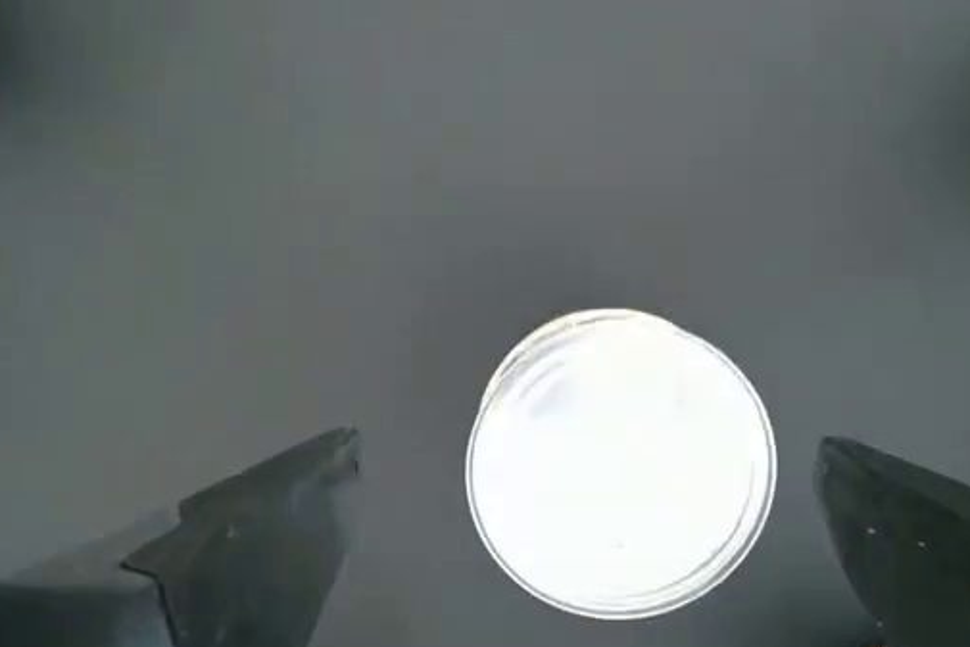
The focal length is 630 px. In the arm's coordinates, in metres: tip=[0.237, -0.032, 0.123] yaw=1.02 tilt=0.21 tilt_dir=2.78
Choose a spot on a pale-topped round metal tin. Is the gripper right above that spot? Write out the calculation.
Pale-topped round metal tin: pixel (621, 461)
Spot straight below the gripper: (579, 385)
Error right in the picture: about 0.012 m
Error up in the picture: about -0.021 m
Picture right, in the arm's axes = (cos(yaw), sin(yaw)) = (cos(1.02), sin(1.02)) = (0.523, 0.852)
Picture up, in the arm's axes = (-sin(yaw), cos(yaw)) = (-0.852, 0.523)
Move = error right * picture right + error up * picture up = 0.012 * (0.523, 0.852) + (-0.021) * (-0.852, 0.523) = (0.024, -0.001) m
New position = tip + move = (0.237, -0.032) + (0.024, -0.001) = (0.261, -0.033) m
Length of the move = sqrt(0.024^2 + (-0.001)^2) = 0.024 m
Lined up (within 0.02 m)? 0.024 >= 0.02, so no
